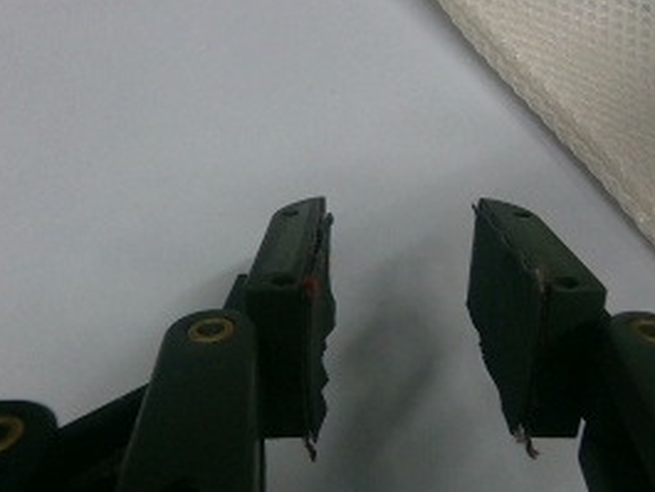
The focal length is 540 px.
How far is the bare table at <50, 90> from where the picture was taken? roughly 154 mm
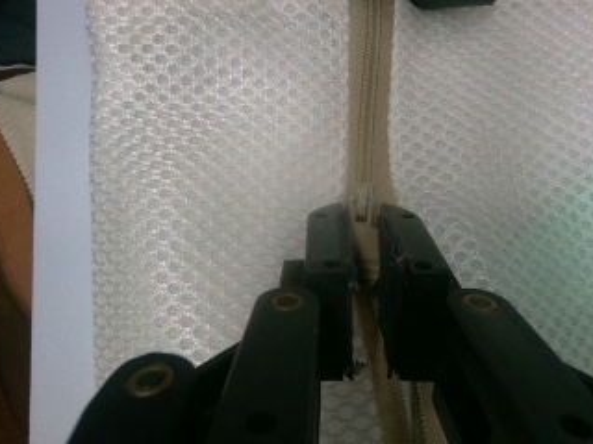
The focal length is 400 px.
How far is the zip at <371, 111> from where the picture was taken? roughly 103 mm
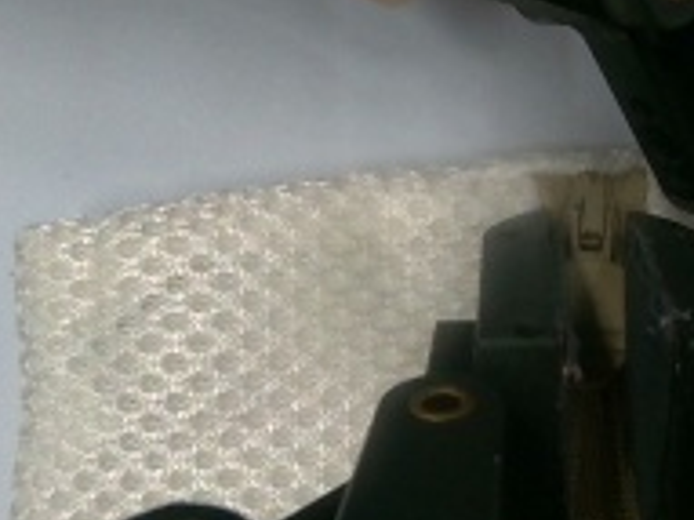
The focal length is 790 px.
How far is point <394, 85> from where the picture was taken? roughly 121 mm
